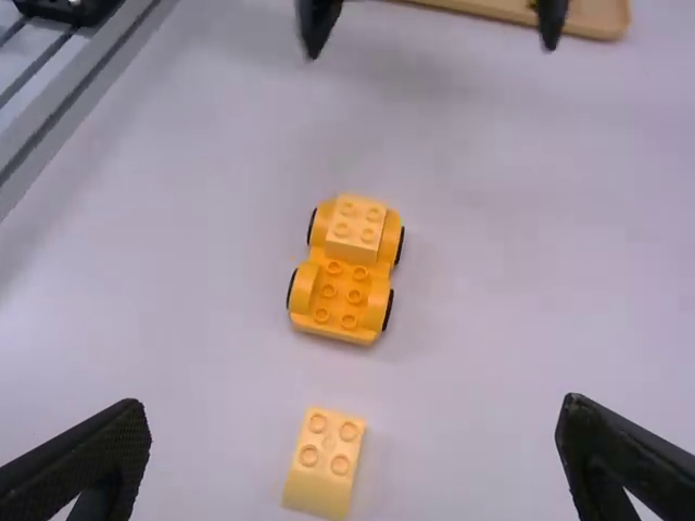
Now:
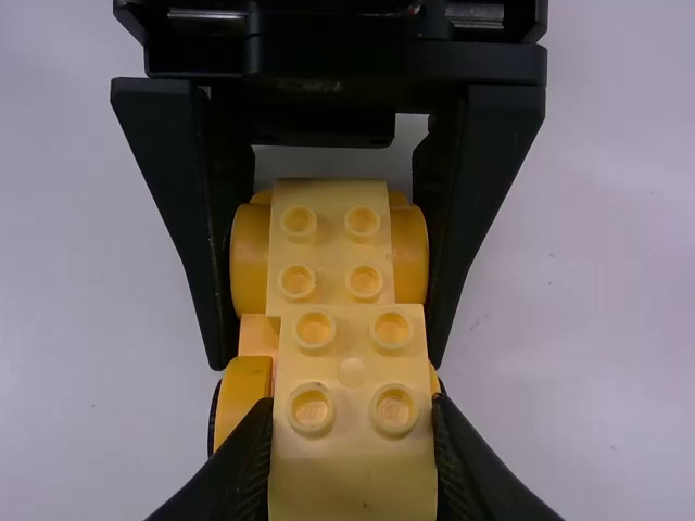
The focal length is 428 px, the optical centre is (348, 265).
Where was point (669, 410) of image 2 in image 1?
[505, 350]
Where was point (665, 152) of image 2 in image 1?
[556, 229]
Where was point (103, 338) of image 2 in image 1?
[237, 252]
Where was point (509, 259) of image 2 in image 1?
[446, 263]
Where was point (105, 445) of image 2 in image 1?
[231, 297]
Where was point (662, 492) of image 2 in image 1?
[487, 382]
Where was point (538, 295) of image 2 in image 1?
[455, 283]
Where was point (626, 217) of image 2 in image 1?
[519, 257]
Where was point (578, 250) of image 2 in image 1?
[485, 267]
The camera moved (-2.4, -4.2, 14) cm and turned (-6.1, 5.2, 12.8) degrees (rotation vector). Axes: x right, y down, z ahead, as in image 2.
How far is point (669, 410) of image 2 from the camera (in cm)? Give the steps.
In image 1: (505, 350)
Lens distortion: small
Without the rotation = (505, 350) rotated by (6.1, -5.2, -12.8) degrees = (470, 271)
Parallax in x = 470 − 669 = -199 px
Pixels from centre = 470 − 348 = 122 px
Depth = (focal length × move right − pixels from centre × move ahead) ÷ parallax = (428 × (-2.4) − 122 × 14) ÷ (-199) = (-1027.2 − 1708) ÷ (-199) = -2735.2 ÷ (-199) = 13.7 cm
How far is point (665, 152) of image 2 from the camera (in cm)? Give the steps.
In image 1: (556, 229)
Lens distortion: small
Without the rotation = (556, 229) rotated by (6.1, -5.2, -12.8) degrees = (496, 145)
Parallax in x = 496 − 665 = -169 px
Pixels from centre = 496 − 348 = 148 px
Depth = (focal length × move right − pixels from centre × move ahead) ÷ parallax = (428 × (-2.4) − 148 × 14) ÷ (-169) = (-1027.2 − 2072) ÷ (-169) = -3099.2 ÷ (-169) = 18.3 cm
